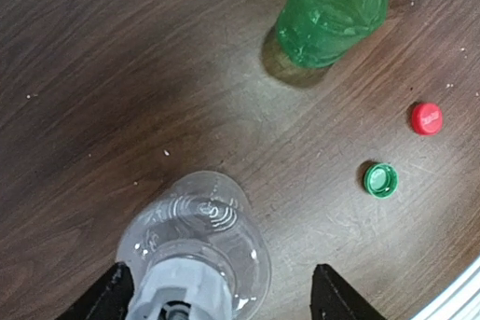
Would 'it's to the left of the red cap at column 427, row 116' be a correct hint for locating the white cap at column 183, row 296 in this photo?

yes

If I'm looking into the lens and want the red cap at column 427, row 116 moved next to the green bottle at column 337, row 1, do I move it to my right or left?

right

If I tell someone to run a cable straight from the camera to one object, which needs less cable, the green bottle at column 337, row 1 or the red cap at column 427, row 116?

the green bottle

After a horizontal flip of the picture, which one should I tell a viewer is the rightmost, the green bottle at column 337, row 1 or the white cap at column 183, row 296?

the white cap

Scanning the photo bottom row first and moving up, which gets encountered earlier, the green bottle at column 337, row 1 or the red cap at column 427, row 116?

the red cap

